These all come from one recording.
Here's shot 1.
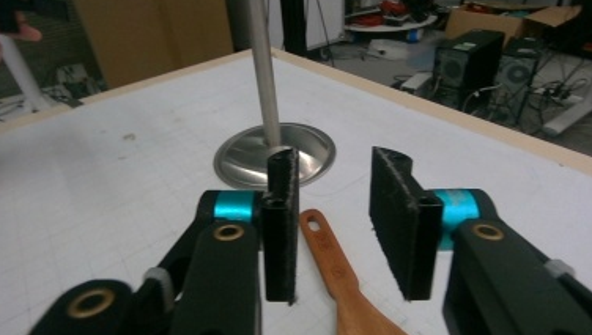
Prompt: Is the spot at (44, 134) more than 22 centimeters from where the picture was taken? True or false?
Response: true

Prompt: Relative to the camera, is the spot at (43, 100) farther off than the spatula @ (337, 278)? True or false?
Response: true

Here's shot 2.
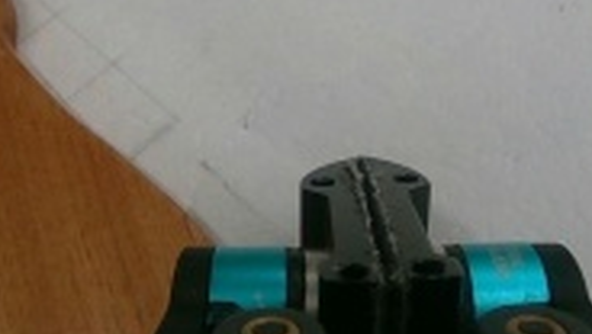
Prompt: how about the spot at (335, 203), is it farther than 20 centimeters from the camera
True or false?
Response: false

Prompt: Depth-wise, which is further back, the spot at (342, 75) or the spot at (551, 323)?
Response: the spot at (342, 75)

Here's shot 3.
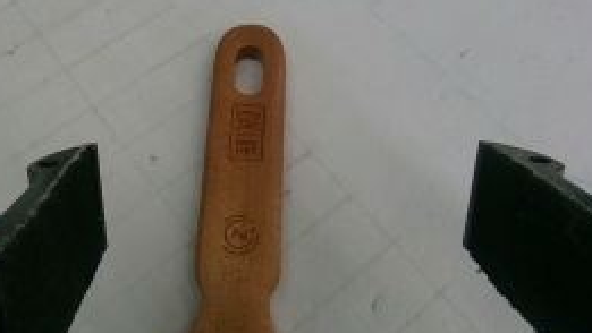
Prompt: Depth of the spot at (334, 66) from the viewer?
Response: 18.1 centimeters

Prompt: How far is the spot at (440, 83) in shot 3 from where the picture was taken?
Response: 18.4 centimeters

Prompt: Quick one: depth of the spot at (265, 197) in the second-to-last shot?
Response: 11.8 centimeters

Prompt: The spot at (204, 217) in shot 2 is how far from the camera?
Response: 11.7 centimeters

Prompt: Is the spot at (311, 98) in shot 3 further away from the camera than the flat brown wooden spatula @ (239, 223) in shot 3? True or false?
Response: true

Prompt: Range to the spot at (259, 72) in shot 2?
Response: 13.2 centimeters

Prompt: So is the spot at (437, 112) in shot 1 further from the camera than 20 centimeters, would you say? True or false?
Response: true

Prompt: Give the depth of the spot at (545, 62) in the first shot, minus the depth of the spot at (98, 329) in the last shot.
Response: 209.5 centimeters

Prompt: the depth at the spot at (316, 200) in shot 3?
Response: 16.0 centimeters

